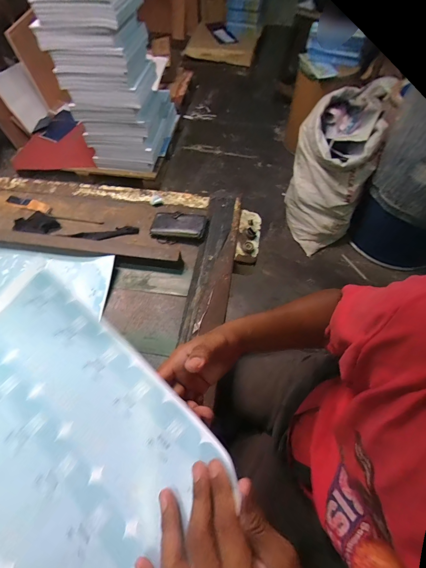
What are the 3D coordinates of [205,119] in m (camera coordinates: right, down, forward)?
(-0.070, -1.462, 2.453)

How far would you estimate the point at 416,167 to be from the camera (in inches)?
46.38

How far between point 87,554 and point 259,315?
0.315m

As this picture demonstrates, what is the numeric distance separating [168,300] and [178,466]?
1.461ft

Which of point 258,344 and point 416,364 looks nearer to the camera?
point 416,364

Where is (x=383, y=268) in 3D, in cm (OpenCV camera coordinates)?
(97.8, -8.6, 158.1)

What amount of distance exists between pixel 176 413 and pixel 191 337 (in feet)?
1.094

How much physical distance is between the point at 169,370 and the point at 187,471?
0.112m

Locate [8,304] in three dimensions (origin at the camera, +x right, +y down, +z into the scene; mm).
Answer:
(-245, 24, 330)

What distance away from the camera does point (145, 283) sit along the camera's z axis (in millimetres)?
702

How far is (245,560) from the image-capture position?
196mm

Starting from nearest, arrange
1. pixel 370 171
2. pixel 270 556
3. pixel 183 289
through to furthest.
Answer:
pixel 270 556, pixel 183 289, pixel 370 171

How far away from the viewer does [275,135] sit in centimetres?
245.6

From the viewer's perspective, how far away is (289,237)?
5.609 feet

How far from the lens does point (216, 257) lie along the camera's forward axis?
2.345ft

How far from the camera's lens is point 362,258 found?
161.0 centimetres

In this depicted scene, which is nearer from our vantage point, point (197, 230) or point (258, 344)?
point (258, 344)

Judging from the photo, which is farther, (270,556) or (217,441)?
(217,441)

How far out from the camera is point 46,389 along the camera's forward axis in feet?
0.984

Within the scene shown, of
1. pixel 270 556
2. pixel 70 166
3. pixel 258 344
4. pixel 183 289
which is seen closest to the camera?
pixel 270 556

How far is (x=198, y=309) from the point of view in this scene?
2.114ft

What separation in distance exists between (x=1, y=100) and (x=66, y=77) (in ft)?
3.159

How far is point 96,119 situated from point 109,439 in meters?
1.916
